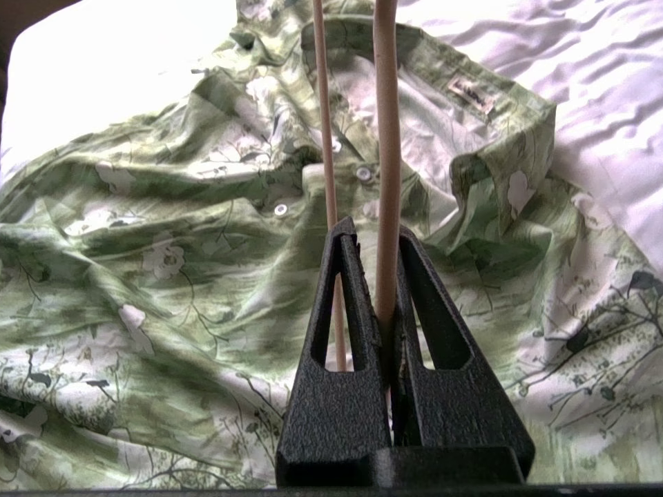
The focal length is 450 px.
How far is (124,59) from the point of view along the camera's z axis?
0.60 m

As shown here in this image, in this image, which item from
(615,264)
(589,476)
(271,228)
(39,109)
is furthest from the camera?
(39,109)

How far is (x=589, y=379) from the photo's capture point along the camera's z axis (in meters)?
0.27

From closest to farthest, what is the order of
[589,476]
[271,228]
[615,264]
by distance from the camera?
1. [589,476]
2. [615,264]
3. [271,228]

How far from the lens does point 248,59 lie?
1.779 feet

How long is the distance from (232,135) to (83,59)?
1.072 feet

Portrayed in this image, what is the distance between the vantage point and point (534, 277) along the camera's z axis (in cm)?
32.0

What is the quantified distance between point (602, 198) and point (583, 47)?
202mm

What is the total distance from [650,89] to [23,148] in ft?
2.29

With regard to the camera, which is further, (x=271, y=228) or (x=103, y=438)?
(x=271, y=228)

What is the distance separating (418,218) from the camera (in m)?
0.38

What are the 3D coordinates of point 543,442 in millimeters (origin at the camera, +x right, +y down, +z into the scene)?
(128, 118, 266)

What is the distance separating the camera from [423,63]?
46.4cm

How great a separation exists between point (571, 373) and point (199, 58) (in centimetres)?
55.2

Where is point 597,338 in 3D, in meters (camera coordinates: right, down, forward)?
(0.169, 0.057, 0.278)

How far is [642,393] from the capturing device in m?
0.26

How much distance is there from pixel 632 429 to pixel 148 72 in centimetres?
62.6

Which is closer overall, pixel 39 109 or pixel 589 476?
pixel 589 476

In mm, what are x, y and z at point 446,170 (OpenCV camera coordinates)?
(104, -71, 402)

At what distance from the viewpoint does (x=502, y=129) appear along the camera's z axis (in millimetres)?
411

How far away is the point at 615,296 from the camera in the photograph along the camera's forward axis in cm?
28.0

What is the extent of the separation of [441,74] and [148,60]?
0.39 meters

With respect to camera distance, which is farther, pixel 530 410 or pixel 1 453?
pixel 1 453
